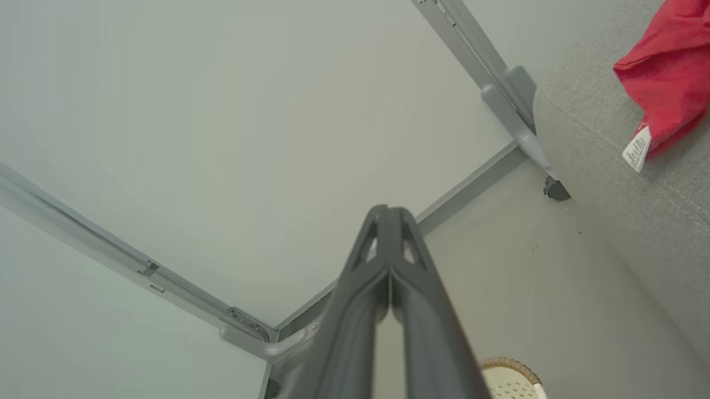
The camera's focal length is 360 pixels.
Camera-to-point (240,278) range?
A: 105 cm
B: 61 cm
A
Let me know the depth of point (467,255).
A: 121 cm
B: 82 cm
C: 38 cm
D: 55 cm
B
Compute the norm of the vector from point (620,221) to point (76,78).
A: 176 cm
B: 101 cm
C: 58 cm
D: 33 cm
B
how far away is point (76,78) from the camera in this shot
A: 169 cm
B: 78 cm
B
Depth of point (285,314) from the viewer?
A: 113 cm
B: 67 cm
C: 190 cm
A
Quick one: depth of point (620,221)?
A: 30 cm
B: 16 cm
A
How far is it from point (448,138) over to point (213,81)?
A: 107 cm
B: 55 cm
B
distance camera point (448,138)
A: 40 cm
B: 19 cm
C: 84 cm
C
